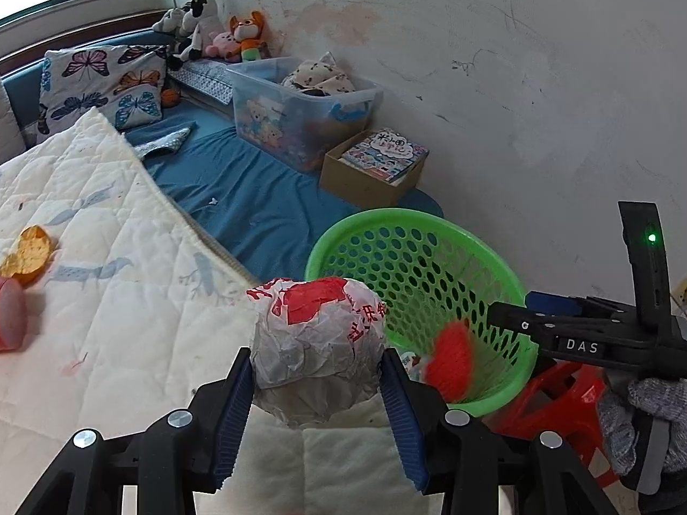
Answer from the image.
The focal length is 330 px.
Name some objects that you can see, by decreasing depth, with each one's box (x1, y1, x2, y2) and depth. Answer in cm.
grey pillow: [168, 59, 233, 105], 111.0 cm
butterfly print pillow: [37, 45, 167, 140], 105.5 cm
orange plush toy: [230, 11, 270, 61], 104.8 cm
clear plastic storage box: [226, 57, 381, 172], 84.7 cm
brown cardboard box: [319, 130, 426, 209], 82.2 cm
red plastic stool: [496, 362, 618, 488], 52.1 cm
green plastic basket: [306, 208, 537, 416], 45.7 cm

